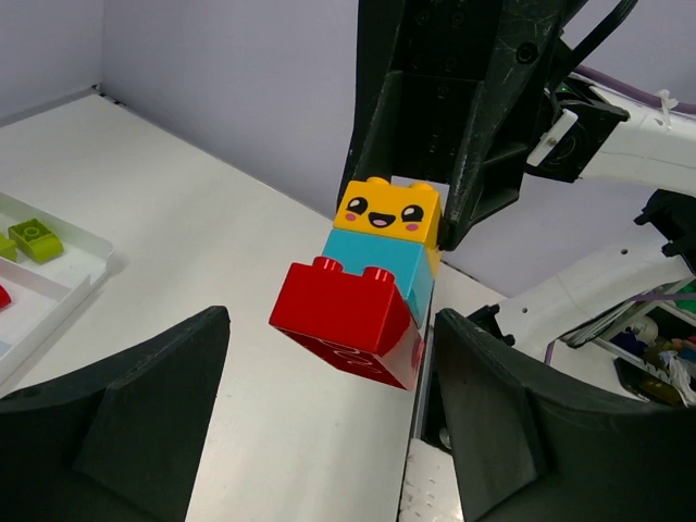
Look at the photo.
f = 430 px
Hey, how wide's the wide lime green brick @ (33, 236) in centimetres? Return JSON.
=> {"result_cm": 3.7}
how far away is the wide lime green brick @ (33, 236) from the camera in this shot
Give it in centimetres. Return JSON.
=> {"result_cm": 47.4}
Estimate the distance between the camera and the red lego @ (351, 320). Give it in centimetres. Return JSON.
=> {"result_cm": 10.7}
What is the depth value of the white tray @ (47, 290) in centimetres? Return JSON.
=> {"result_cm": 45.0}
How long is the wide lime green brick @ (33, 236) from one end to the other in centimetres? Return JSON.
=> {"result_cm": 5.3}
